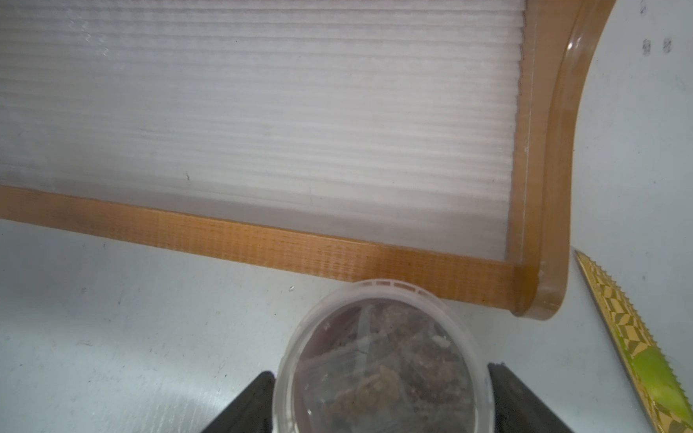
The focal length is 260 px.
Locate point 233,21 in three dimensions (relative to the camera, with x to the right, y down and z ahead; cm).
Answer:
(-8.2, -13.4, 20.5)

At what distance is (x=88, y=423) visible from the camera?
0.17m

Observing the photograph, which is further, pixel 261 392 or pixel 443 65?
pixel 443 65

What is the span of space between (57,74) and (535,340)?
37.8cm

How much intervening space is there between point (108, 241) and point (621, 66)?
0.35 m

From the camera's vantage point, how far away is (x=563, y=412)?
0.402ft

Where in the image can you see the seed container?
(377, 349)

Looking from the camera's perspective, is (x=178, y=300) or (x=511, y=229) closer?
(x=511, y=229)

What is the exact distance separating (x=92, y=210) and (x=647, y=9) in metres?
0.37

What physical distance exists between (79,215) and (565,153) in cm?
27.5

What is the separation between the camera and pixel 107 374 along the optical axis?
174 mm

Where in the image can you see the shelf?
(255, 243)

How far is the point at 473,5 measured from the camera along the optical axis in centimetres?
17.3

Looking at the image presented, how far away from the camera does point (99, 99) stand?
8.46 inches

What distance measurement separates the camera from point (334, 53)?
0.19 metres

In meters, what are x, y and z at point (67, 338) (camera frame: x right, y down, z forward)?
(-0.184, 0.076, 0.184)

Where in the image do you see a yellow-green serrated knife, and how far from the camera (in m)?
(642,357), 0.120 m

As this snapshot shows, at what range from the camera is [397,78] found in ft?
0.57

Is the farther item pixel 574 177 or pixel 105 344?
pixel 105 344

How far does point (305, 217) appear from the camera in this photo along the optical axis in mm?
167
